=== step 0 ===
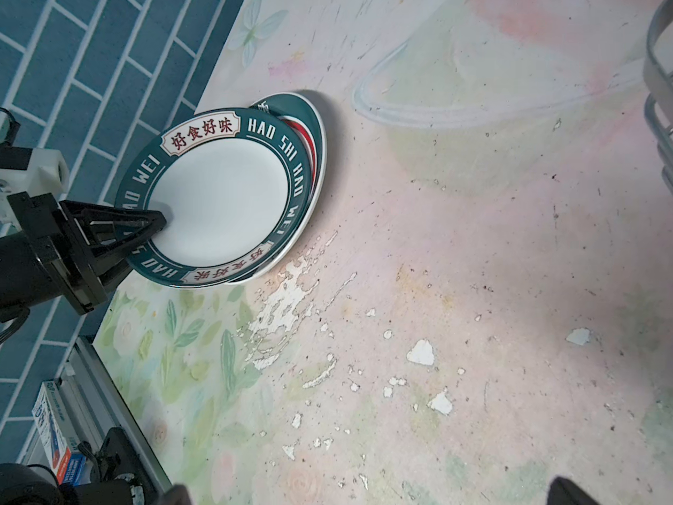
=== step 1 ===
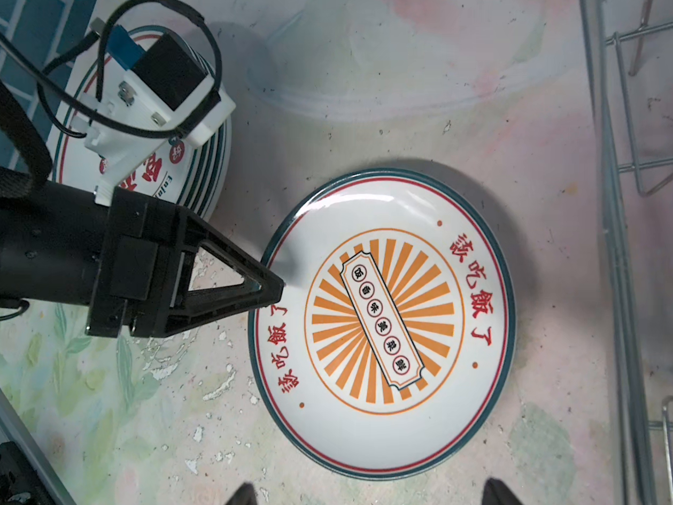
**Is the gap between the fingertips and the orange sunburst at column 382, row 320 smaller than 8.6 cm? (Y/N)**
N

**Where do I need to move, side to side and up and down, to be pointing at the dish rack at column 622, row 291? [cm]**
13.5 right, 0.4 up

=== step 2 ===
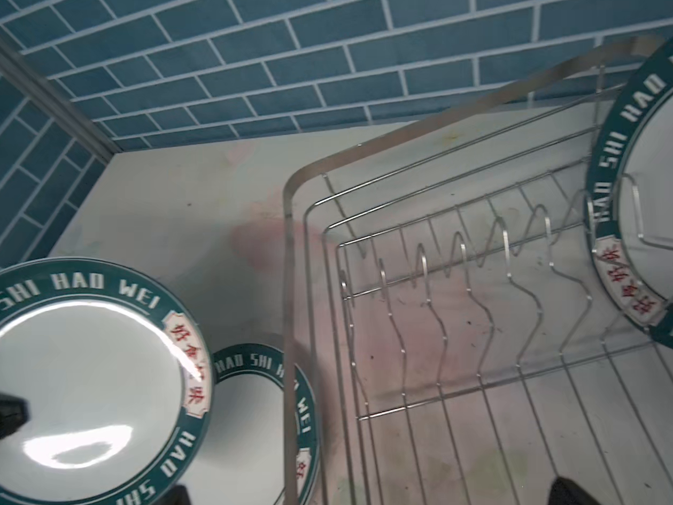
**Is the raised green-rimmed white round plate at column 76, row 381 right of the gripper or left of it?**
left

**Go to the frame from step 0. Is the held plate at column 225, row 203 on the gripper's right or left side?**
left

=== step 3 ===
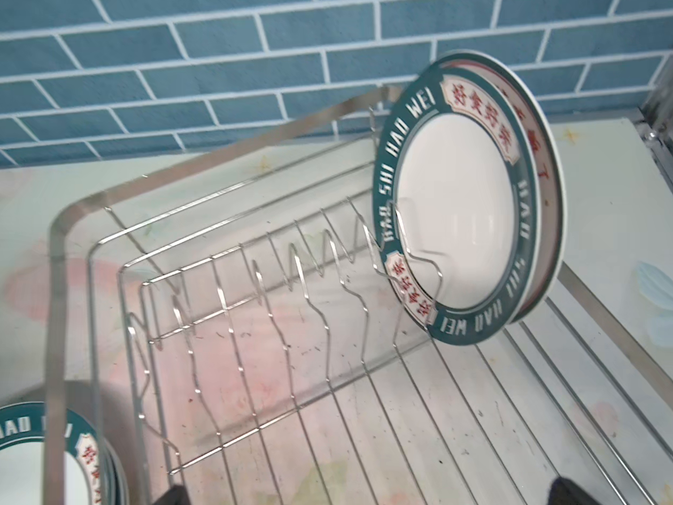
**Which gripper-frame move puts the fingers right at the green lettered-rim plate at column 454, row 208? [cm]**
7.1 right, 1.8 up, 20.9 forward

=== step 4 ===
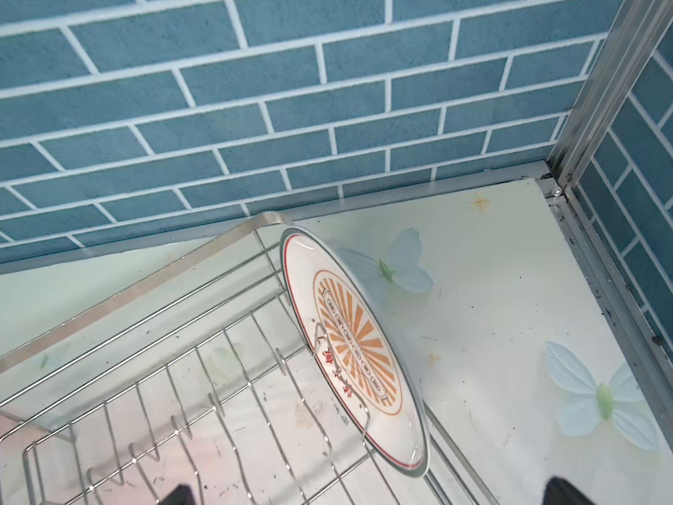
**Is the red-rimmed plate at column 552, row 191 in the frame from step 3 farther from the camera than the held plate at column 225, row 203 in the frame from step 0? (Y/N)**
N

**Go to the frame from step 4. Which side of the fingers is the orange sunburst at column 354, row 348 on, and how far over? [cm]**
0.5 left

